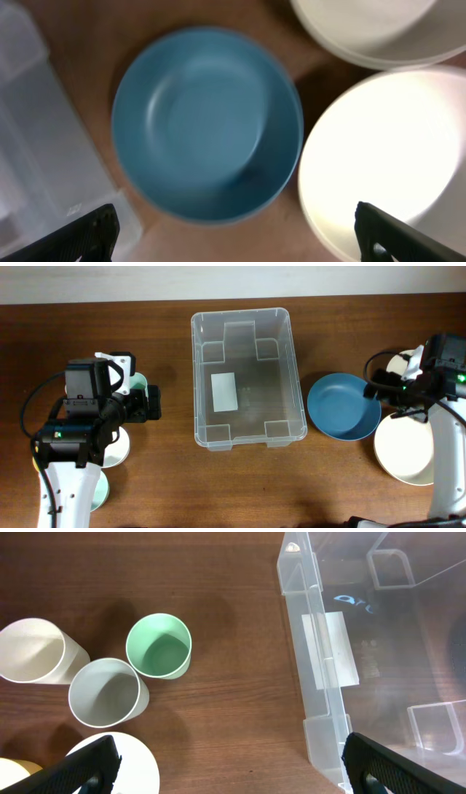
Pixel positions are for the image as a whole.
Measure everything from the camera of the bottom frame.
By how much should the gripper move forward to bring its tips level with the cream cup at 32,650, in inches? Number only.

8.2

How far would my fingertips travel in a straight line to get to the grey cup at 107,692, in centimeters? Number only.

29.0

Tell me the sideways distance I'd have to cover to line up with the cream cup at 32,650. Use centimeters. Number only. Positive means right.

-26.0

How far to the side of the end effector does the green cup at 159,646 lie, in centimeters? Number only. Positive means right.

-11.2

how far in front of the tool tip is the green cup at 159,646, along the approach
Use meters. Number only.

0.257

